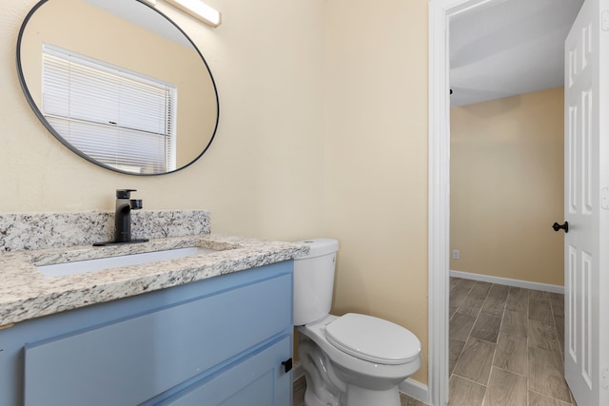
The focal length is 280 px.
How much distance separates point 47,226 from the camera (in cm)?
82

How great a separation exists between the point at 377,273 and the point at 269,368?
3.44 ft

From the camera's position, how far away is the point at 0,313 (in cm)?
39

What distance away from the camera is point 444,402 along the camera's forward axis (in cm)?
149

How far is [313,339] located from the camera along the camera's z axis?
139 cm

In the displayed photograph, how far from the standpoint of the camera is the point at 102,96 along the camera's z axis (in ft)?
3.14

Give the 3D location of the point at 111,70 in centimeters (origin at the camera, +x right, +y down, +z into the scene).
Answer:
(-66, -46, 98)

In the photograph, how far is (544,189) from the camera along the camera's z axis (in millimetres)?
3256

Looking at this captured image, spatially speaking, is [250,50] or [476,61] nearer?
[250,50]

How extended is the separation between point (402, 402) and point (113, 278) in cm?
163

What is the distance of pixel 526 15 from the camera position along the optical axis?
207 cm

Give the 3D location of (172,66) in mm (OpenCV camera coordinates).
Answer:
(-531, -552, 1148)

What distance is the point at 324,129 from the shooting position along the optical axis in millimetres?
1947

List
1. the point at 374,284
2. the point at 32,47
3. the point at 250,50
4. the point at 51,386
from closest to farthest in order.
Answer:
1. the point at 51,386
2. the point at 32,47
3. the point at 250,50
4. the point at 374,284

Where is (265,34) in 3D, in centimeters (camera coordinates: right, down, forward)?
(-21, -91, 153)

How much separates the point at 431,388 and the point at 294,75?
190 cm

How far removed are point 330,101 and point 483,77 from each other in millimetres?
2115

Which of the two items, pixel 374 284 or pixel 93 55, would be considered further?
pixel 374 284

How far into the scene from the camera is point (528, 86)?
10.4 feet

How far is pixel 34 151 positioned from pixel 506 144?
167 inches

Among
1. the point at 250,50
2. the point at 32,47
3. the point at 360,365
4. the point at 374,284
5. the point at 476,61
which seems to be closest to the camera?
the point at 32,47

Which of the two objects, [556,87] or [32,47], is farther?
[556,87]

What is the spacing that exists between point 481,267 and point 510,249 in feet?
1.32
